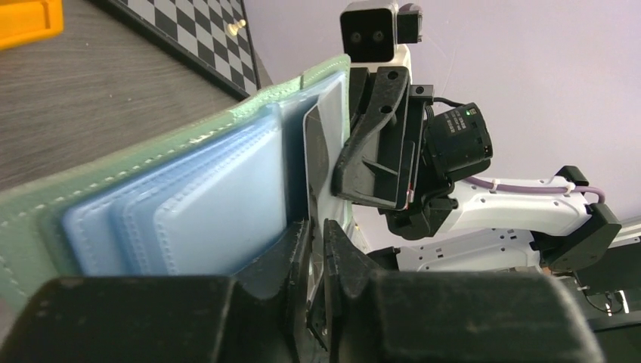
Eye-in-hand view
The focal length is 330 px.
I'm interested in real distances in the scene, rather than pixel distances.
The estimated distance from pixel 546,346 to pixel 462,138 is 28.7 centimeters.
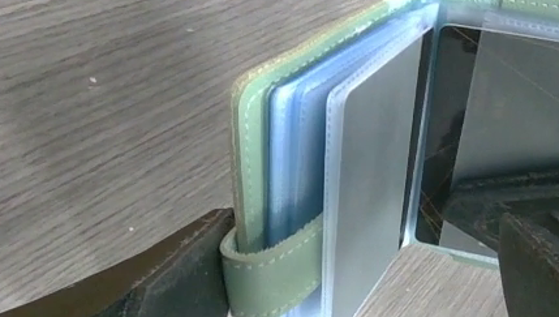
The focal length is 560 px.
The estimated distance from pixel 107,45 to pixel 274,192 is 10.7 centimeters.
